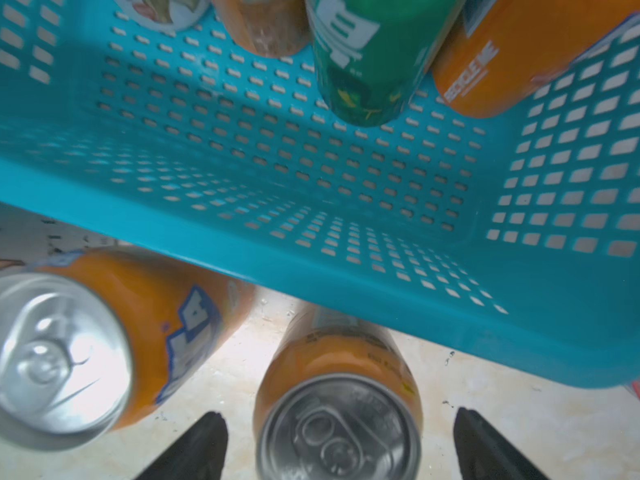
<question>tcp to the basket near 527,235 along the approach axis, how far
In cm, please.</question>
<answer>8.1 cm.</answer>
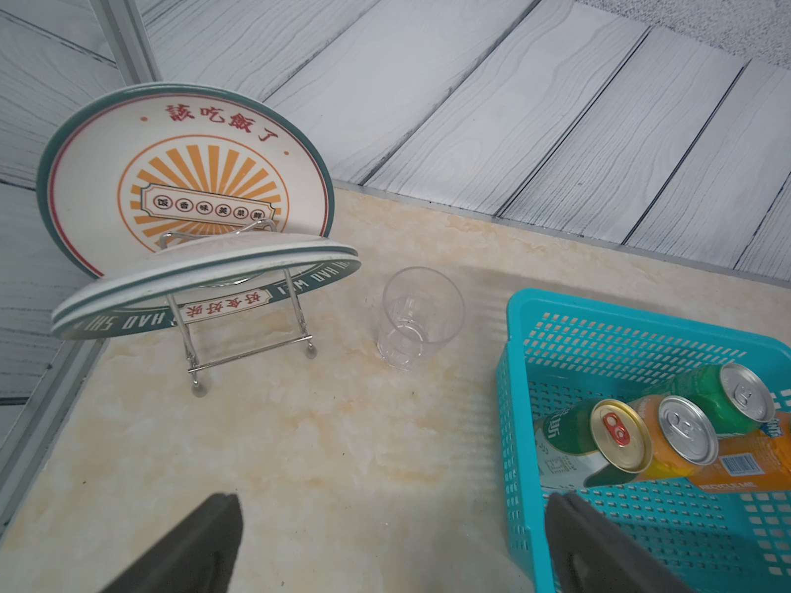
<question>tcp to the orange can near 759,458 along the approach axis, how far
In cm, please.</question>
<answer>15.4 cm.</answer>
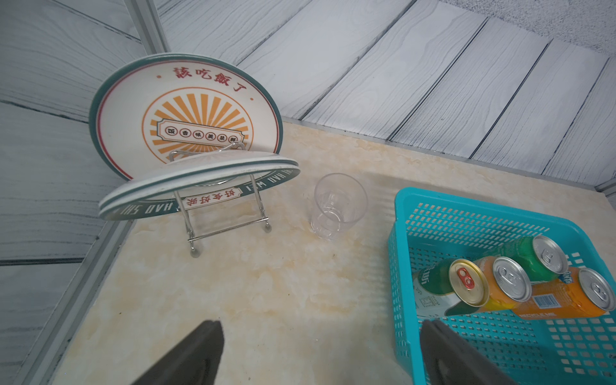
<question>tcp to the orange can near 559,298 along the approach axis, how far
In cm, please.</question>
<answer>15.3 cm.</answer>
